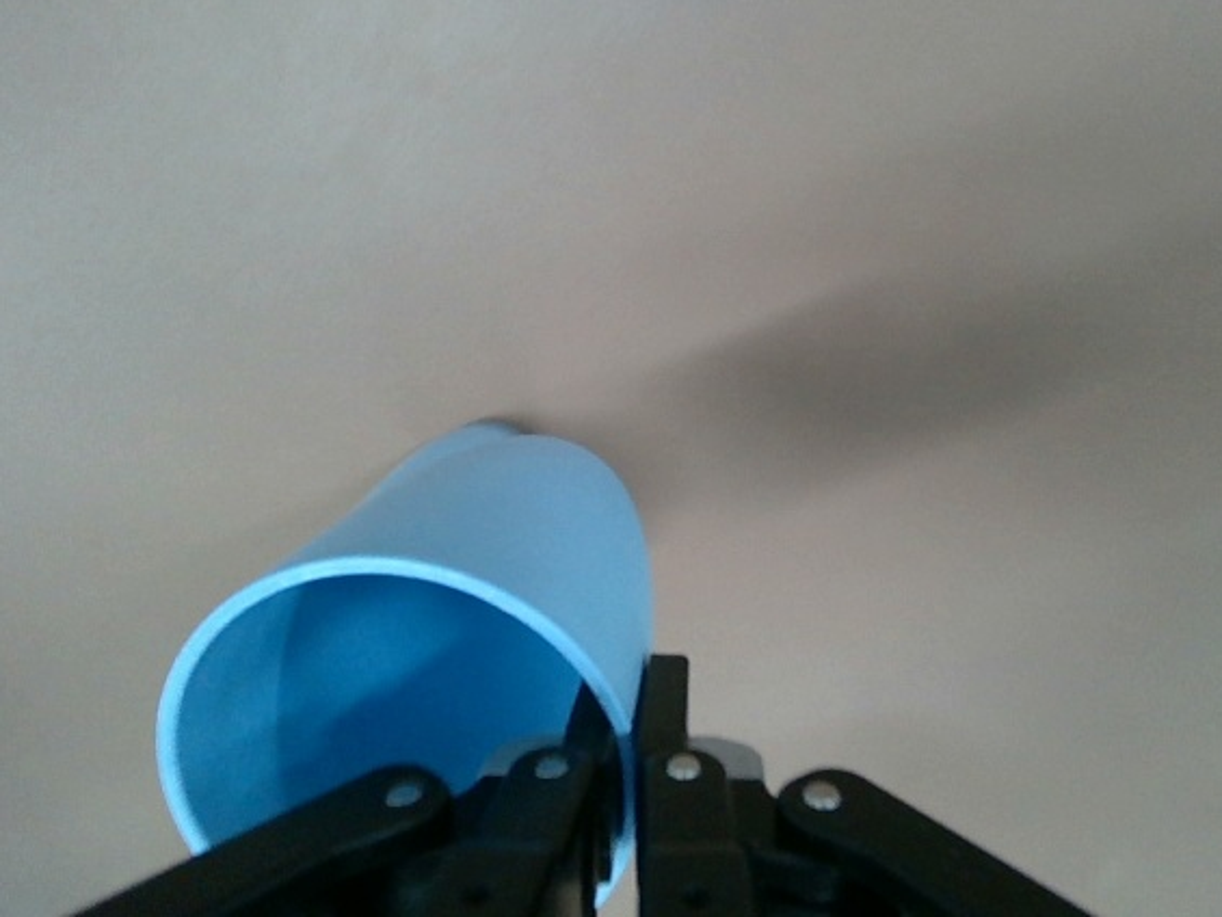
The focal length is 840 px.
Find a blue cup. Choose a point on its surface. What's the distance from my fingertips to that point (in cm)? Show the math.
Where the fingertips would meet: at (642, 706), depth ~ 16.4 cm
Blue cup: at (435, 634), depth ~ 21.4 cm
Ahead = object depth - fingertip depth = 21.4 - 16.4 = 5.0 cm
Right of the fingertips ~ -5.6 cm
Down from the fingertips ~ 0.0 cm
Distance = sqrt(ahead**2 + right**2 + down**2) = sqrt(5.0**2 + (-5.6)**2 + 0.0**2) = 7.5 cm
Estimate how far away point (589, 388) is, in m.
0.40
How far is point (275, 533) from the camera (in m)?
0.43
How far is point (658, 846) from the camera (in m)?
0.10
